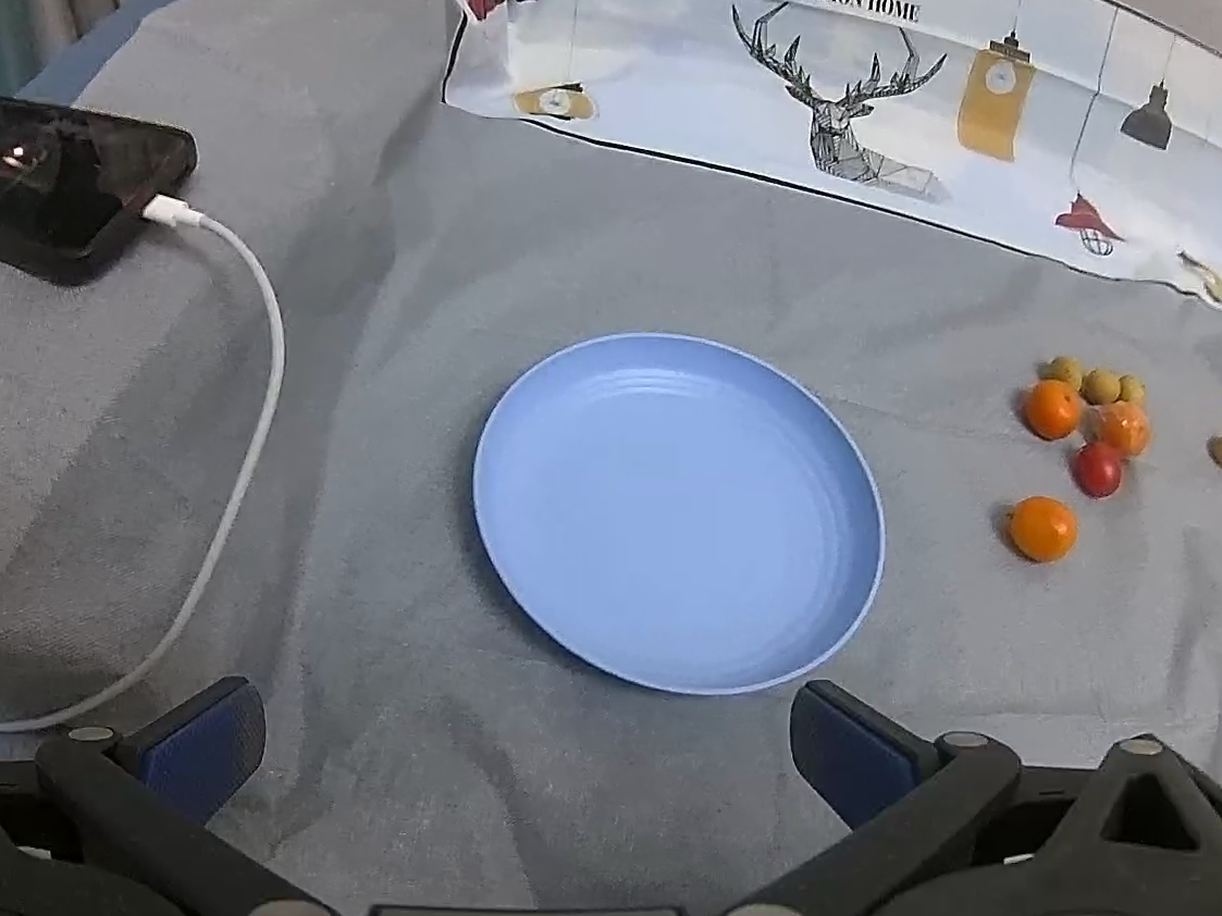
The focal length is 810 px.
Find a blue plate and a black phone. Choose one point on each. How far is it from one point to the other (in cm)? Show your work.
Blue plate: at (674, 507), depth ≈ 38.4 cm
Black phone: at (45, 188), depth ≈ 23.7 cm
Offset in the image plane ≈ 26.8 cm
Depth offset = 38.4 − 23.7 = 14.7 cm
Distance = √(offset in the image plane² + depth offset²) = √(26.8² + 14.7²) = 30.6 cm
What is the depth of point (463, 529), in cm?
36.9
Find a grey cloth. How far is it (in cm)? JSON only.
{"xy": [39, 448], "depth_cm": 21.0}
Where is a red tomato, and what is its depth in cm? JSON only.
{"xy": [1097, 468], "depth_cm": 40.9}
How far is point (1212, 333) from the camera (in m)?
0.499
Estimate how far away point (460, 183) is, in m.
0.503
